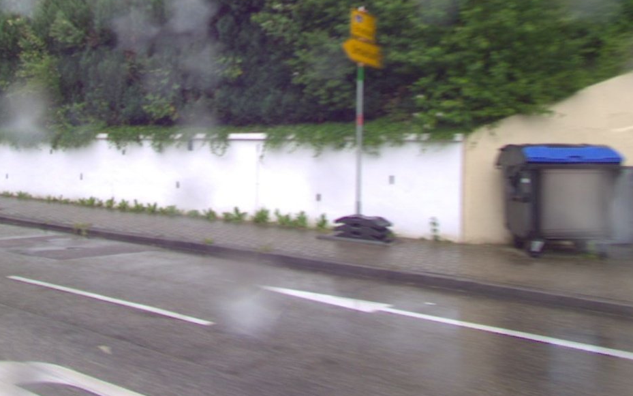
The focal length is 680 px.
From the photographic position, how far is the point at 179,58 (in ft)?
45.0

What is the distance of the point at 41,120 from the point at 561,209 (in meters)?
12.3

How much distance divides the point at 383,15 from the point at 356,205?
9.80ft

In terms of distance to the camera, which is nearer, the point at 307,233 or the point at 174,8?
the point at 307,233

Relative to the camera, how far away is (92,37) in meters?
15.1

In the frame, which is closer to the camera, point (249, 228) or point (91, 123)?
point (249, 228)

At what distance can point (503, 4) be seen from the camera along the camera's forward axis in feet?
33.2

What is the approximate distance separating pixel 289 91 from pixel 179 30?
10.4 ft

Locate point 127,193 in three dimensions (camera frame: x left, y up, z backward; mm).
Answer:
(4071, 61, -14355)

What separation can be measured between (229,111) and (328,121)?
2.38 m

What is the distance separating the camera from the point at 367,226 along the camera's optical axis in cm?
1037

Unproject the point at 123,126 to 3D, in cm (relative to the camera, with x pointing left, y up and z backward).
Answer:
(417, 149, -1426)

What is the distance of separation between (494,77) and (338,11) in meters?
2.62

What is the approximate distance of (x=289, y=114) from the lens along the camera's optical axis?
40.7ft

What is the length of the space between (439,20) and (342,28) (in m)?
1.61

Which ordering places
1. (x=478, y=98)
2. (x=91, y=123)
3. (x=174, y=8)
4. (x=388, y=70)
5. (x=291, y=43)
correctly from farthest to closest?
(x=91, y=123) → (x=174, y=8) → (x=291, y=43) → (x=388, y=70) → (x=478, y=98)

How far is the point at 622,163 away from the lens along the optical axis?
30.8 feet

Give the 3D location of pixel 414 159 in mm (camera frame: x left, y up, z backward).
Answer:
(-1454, 580, -10822)

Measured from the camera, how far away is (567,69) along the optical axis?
10431 millimetres

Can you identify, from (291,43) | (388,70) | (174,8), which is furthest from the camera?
(174,8)

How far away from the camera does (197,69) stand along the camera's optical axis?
44.0 ft

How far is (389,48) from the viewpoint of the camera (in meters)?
10.9

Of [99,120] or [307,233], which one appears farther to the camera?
[99,120]
